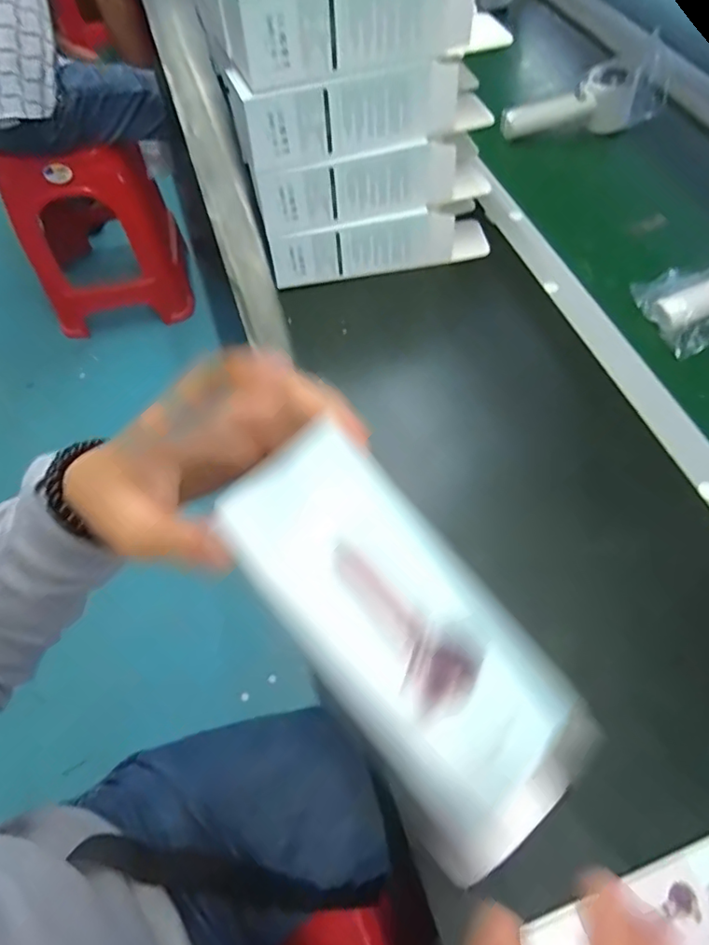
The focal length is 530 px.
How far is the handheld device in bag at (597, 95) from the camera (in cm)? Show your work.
Edge pixels: (506, 139), (665, 54)
Actual size ~ 22.6 cm
Size in pixels = sqrt((665 - 506)**2 + (139 - 54)**2) = 180 px
Depth = focal length * actual size / size in pixels = 530 * 22.6 / 180 = 66.5 cm
